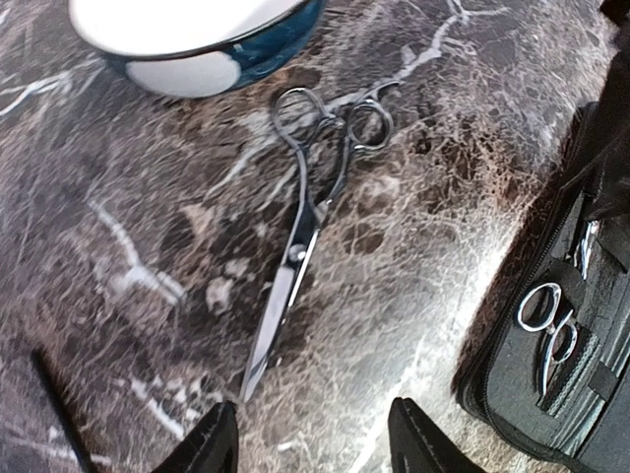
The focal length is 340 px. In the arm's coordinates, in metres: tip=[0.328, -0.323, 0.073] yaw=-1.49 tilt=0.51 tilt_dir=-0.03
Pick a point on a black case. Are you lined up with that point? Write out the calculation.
Black case: pixel (585, 383)
Spot straight below the gripper: (306, 366)
Gap right in the picture ≈ 0.172 m
Gap up in the picture ≈ -0.034 m
Picture right, in the arm's axes = (cos(yaw), sin(yaw)) = (cos(-1.49), sin(-1.49)) = (0.081, -0.997)
Picture up, in the arm's axes = (-sin(yaw), cos(yaw)) = (0.997, 0.081)
Move = gap right × picture right + gap up × picture up = 0.172 × (0.081, -0.997) + (-0.034) × (0.997, 0.081) = (-0.020, -0.174) m
Goal = tip + move = (0.328, -0.323) + (-0.020, -0.174) = (0.308, -0.497) m
Distance to move = √((-0.020)² + (-0.174)²) = 0.175 m
Lined up (within 0.02 m)? 0.175 ≥ 0.02, so no
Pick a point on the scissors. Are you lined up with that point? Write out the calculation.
Scissors: pixel (309, 222)
Spot straight below the gripper: (306, 366)
Gap right in the picture ≈ 0.002 m
Gap up in the picture ≈ 0.065 m
Picture right, in the arm's axes = (cos(yaw), sin(yaw)) = (cos(-1.49), sin(-1.49)) = (0.081, -0.997)
Picture up, in the arm's axes = (-sin(yaw), cos(yaw)) = (0.997, 0.081)
Move = gap right × picture right + gap up × picture up = 0.002 × (0.081, -0.997) + 0.065 × (0.997, 0.081) = (0.065, 0.003) m
Goal = tip + move = (0.328, -0.323) + (0.065, 0.003) = (0.393, -0.320) m
Distance to move = √(0.065² + 0.003²) = 0.065 m
Lined up (within 0.02 m)? 0.065 ≥ 0.02, so no
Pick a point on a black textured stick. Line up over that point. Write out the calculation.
Black textured stick: pixel (55, 399)
Spot straight below the gripper: (306, 366)
Gap right in the picture ≈ -0.143 m
Gap up in the picture ≈ -0.032 m
Picture right, in the arm's axes = (cos(yaw), sin(yaw)) = (cos(-1.49), sin(-1.49)) = (0.081, -0.997)
Picture up, in the arm's axes = (-sin(yaw), cos(yaw)) = (0.997, 0.081)
Move = gap right × picture right + gap up × picture up = -0.143 × (0.081, -0.997) + (-0.032) × (0.997, 0.081) = (-0.043, 0.140) m
Goal = tip + move = (0.328, -0.323) + (-0.043, 0.140) = (0.285, -0.183) m
Distance to move = √((-0.043)² + 0.140²) = 0.146 m
Lined up to begin with (within 0.02 m)? 0.146 ≥ 0.02, so no
